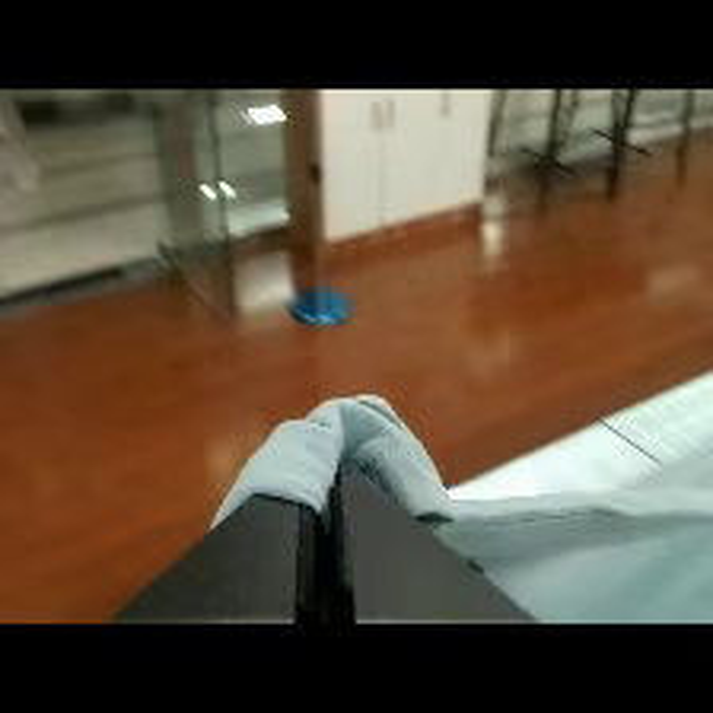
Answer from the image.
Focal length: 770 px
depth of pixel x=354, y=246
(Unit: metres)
It's roughly 3.15 m from the lens.
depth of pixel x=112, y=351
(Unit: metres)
It's roughly 2.54 m from the lens.
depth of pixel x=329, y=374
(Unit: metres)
It's roughly 2.43 m from the lens.
